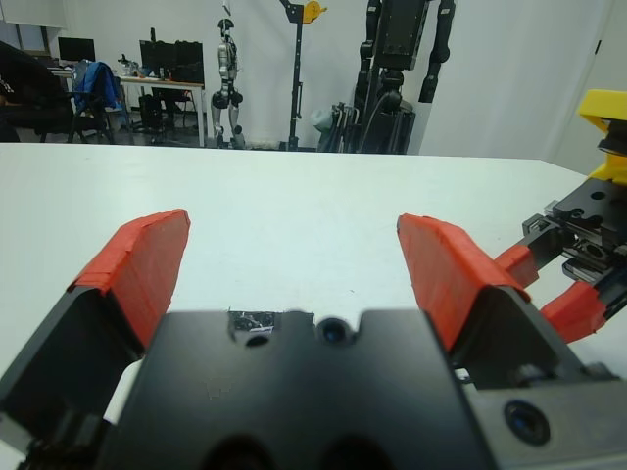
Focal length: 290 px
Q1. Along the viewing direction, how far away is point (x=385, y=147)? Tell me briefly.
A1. Maybe 94.7 inches.

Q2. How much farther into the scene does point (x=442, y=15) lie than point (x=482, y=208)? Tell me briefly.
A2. Around 47.9 inches, I think.

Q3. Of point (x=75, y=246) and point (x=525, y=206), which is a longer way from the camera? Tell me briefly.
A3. It would be point (x=525, y=206).

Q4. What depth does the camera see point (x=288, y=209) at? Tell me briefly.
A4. 15.7 inches.

